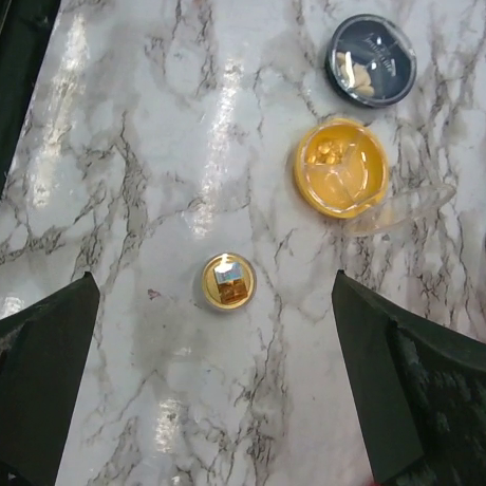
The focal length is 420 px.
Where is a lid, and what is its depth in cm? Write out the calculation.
Pixel: (371, 63)
Edges: (334, 35), (411, 87)
Size in the image = sqrt((411 - 334)^2 + (87 - 35)^2) = 93 px
Physical size: about 7.3 cm
Distance = focal length * physical size / size in the image = 420 * 7.3 / 93 = 33.0 cm
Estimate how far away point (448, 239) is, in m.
0.338
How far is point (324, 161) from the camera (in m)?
0.309
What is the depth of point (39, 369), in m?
0.105
